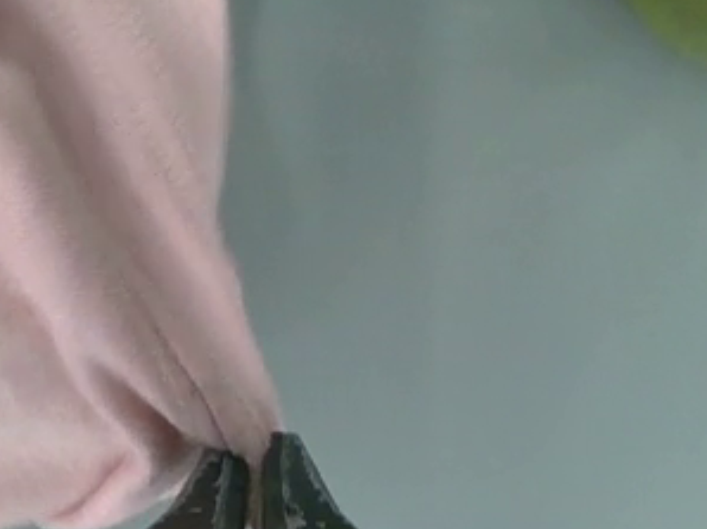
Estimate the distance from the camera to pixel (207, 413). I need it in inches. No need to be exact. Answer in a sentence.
The distance between the camera and pixel (207, 413) comes out to 6 inches.

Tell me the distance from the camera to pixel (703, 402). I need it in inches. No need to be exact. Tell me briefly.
Pixel (703, 402) lies at roughly 8 inches from the camera.

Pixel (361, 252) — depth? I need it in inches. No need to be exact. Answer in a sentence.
In this image, the depth of pixel (361, 252) is roughly 7 inches.

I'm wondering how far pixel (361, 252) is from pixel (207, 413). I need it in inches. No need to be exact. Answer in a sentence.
Measured in 3D, the distance from pixel (207, 413) to pixel (361, 252) is 2 inches.

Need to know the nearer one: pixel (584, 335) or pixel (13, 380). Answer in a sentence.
Comparing pixel (584, 335) and pixel (13, 380), the smaller distance from the camera belongs to pixel (13, 380).

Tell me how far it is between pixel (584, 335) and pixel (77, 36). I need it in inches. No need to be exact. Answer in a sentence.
In the real scene, pixel (584, 335) and pixel (77, 36) are separated by 5 inches, point to point.

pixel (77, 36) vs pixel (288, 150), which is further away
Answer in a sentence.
Between pixel (77, 36) and pixel (288, 150), the one lying at greater depth is pixel (288, 150).

